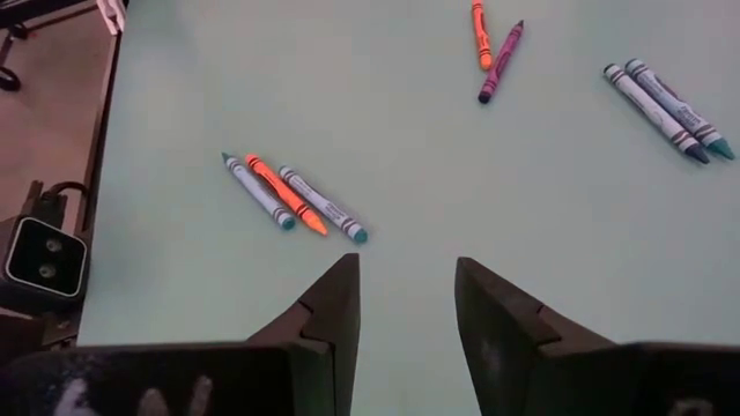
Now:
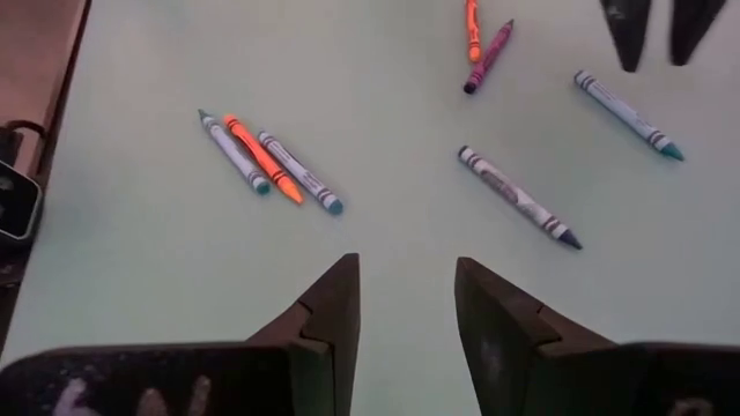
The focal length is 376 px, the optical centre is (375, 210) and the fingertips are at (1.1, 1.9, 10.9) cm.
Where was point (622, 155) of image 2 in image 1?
[652, 156]
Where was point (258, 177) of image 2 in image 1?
[283, 213]
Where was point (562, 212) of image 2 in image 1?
[587, 219]
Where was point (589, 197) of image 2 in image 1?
[616, 201]
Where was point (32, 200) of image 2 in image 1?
[80, 257]
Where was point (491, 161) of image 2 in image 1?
[512, 172]
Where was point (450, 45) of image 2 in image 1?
[460, 55]
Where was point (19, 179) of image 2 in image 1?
[66, 239]
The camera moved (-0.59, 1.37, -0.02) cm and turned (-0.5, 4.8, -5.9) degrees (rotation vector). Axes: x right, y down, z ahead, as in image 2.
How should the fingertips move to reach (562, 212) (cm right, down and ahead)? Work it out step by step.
Same point in image 1: (587, 219)
Lens distortion: small
With the camera's turn undone = (587, 219) rotated by (0.5, -4.8, 5.9) degrees = (545, 235)
Parallax in y = 235 − 212 = 23 px
Pixels from centre = 235 − 210 = 25 px
Depth = (focal length × move down − pixels from centre × move ahead) ÷ parallax = (376 × 1.37 − 25 × (-0.02)) ÷ 23 = (515.12 − (-0.5)) ÷ 23 = 515.62 ÷ 23 = 22.4 cm
Right of the camera = (x − centre x) × depth ÷ focal length = (562 − 375) × 22.4 ÷ 376 = 11.1 cm
Down from the camera = (y − centre y) × depth ÷ focal length = (212 − 210) × 22.4 ÷ 376 = 0.1 cm
Offset = (right, down, depth) − fingertips = (11.1, 0.1, 22.4) − (1.1, 1.9, 10.9) = (10.0, -1.8, 11.5) cm
Between the fingers? no
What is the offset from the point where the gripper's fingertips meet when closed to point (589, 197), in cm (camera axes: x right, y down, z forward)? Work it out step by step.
Same point in image 1: (616, 201)
Lens distortion: small
With the camera's turn undone = (616, 201) rotated by (0.5, -4.8, 5.9) degrees = (574, 220)
Parallax in y = 220 − 197 = 23 px
Pixels from centre = 220 − 210 = 10 px
Depth = (focal length × move down − pixels from centre × move ahead) ÷ parallax = (376 × 1.37 − 10 × (-0.02)) ÷ 23 = (515.12 − (-0.2)) ÷ 23 = 515.32 ÷ 23 = 22.4 cm
Right of the camera ≈ 12.9 cm
Down from the camera ≈ -0.8 cm
Offset = (right, down, depth) − fingertips = (12.9, -0.8, 22.4) − (1.1, 1.9, 10.9) = (11.8, -2.7, 11.5) cm
Between the fingers? no
